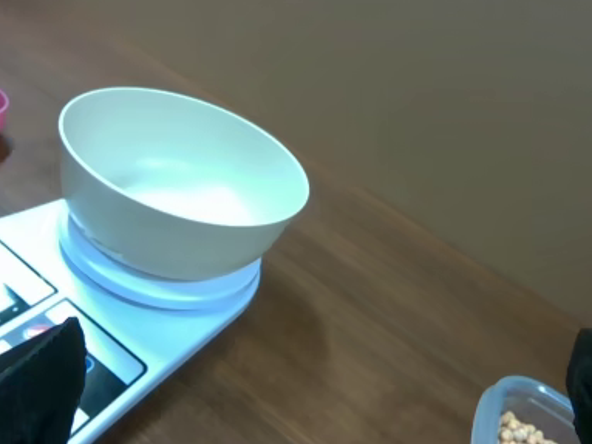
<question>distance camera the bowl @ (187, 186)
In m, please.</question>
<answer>The camera is 0.399 m from the bowl @ (187, 186).</answer>
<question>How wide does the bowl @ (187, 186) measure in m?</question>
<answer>The bowl @ (187, 186): about 0.131 m.</answer>
